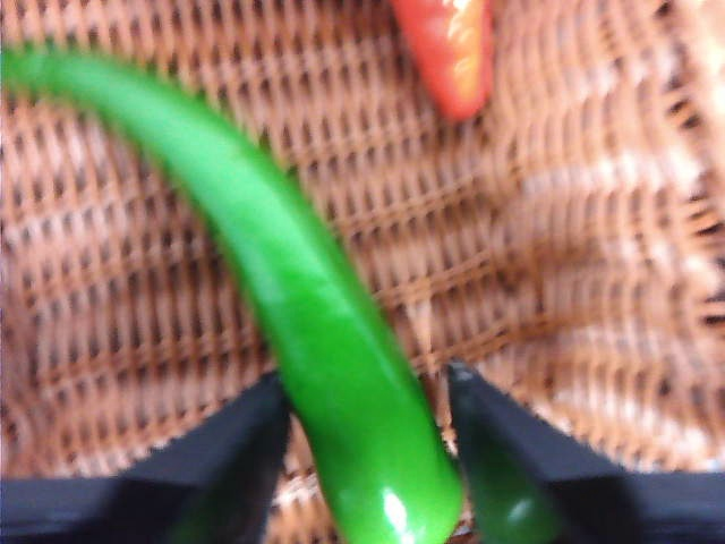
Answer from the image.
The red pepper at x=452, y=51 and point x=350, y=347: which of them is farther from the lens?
red pepper at x=452, y=51
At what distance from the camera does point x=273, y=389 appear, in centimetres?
11.5
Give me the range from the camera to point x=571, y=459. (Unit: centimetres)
8.3
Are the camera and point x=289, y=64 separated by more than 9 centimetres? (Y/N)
Y
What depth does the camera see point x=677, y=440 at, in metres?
0.120
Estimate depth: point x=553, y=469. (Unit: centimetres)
8.2
